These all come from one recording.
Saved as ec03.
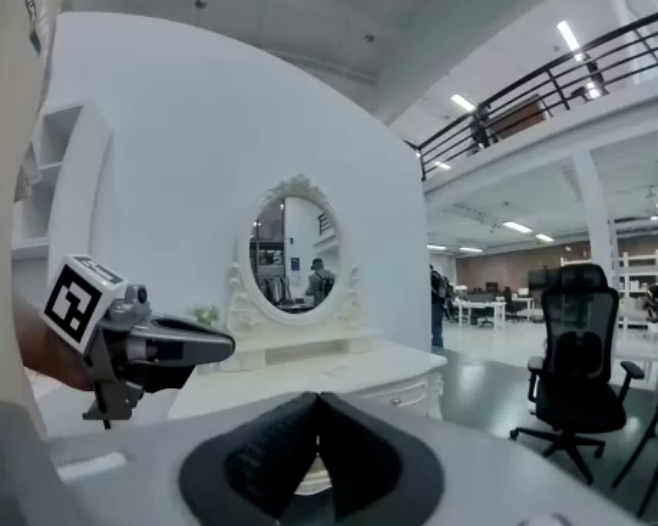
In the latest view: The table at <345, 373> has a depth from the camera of 0.73 m.
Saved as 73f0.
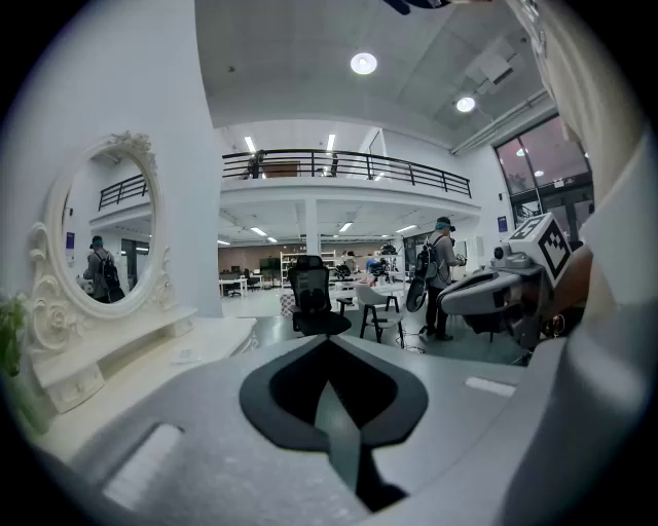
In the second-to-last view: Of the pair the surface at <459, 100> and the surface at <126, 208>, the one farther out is the surface at <459, 100>.
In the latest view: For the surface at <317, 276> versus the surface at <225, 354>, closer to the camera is the surface at <225, 354>.
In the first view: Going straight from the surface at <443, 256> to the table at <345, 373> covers 5.85 m.
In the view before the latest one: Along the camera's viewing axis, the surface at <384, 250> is 1.27 m out.
